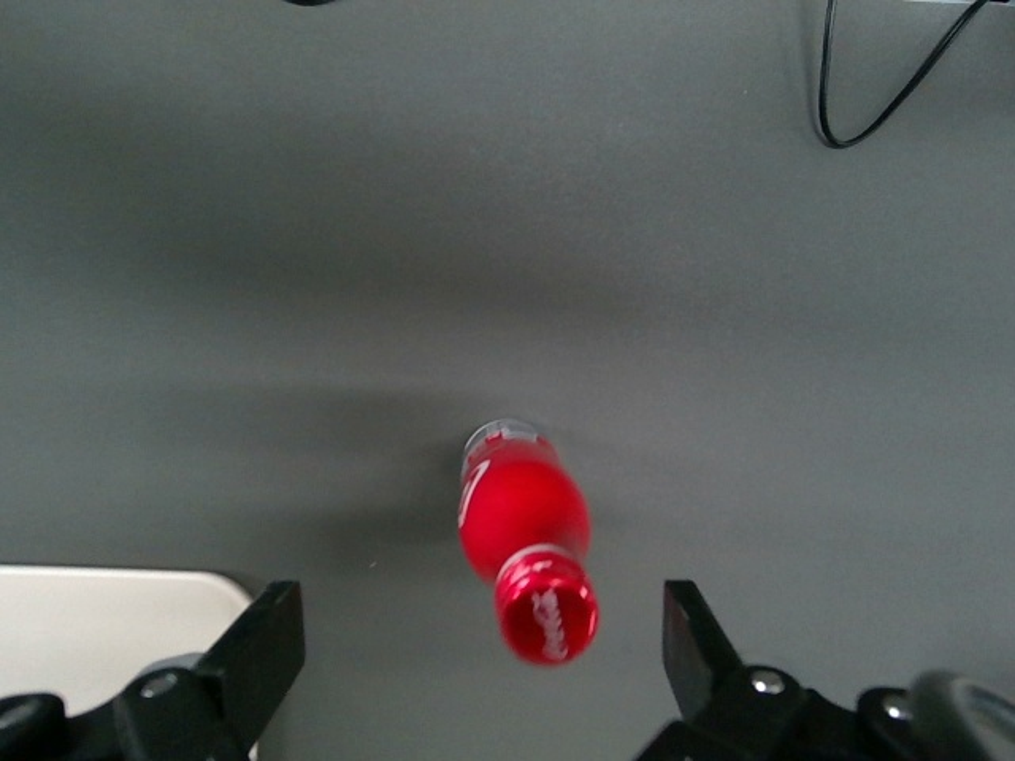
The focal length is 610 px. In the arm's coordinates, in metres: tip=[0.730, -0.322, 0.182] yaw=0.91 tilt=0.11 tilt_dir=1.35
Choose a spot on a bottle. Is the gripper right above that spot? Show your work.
Bottle: pixel (524, 536)
Spot straight below the gripper: (471, 512)
Error right in the picture ≈ 0.016 m
Error up in the picture ≈ 0.000 m
Picture right, in the arm's axes = (cos(yaw), sin(yaw)) = (cos(0.91), sin(0.91)) = (0.614, 0.790)
Picture up, in the arm's axes = (-sin(yaw), cos(yaw)) = (-0.790, 0.614)
Move = error right × picture right + error up × picture up = 0.016 × (0.614, 0.790) + 0.000 × (-0.790, 0.614) = (0.010, 0.013) m
Goal = tip + move = (0.730, -0.322) + (0.010, 0.013) = (0.740, -0.309) m
Distance to move = √(0.010² + 0.013²) = 0.016 m
Lined up (within 0.02 m)? 0.016 < 0.02, so yes
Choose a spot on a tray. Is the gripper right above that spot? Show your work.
Tray: pixel (113, 619)
Spot straight below the gripper: (471, 512)
Error right in the picture ≈ -0.195 m
Error up in the picture ≈ -0.087 m
Picture right, in the arm's axes = (cos(yaw), sin(yaw)) = (cos(0.91), sin(0.91)) = (0.614, 0.790)
Picture up, in the arm's axes = (-sin(yaw), cos(yaw)) = (-0.790, 0.614)
Move = error right × picture right + error up × picture up = -0.195 × (0.614, 0.790) + (-0.087) × (-0.790, 0.614) = (-0.051, -0.207) m
Goal = tip + move = (0.730, -0.322) + (-0.051, -0.207) = (0.679, -0.529) m
Distance to move = √((-0.051)² + (-0.207)²) = 0.213 m
Lined up (within 0.02 m)? 0.213 ≥ 0.02, so no
